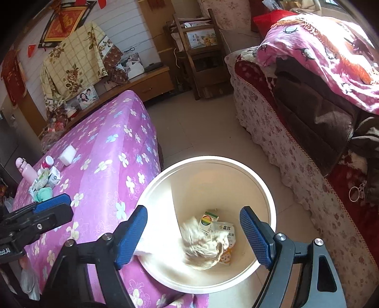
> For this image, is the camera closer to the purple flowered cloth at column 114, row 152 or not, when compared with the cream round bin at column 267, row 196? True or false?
False
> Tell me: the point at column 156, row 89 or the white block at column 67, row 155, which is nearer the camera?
The white block at column 67, row 155
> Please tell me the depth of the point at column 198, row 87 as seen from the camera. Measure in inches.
~45.9 inches
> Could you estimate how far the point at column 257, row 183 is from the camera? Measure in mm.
~243 millimeters
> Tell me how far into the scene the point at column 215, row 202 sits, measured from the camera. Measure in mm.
~418 millimeters
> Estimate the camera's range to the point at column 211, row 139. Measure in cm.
~90.8 centimeters
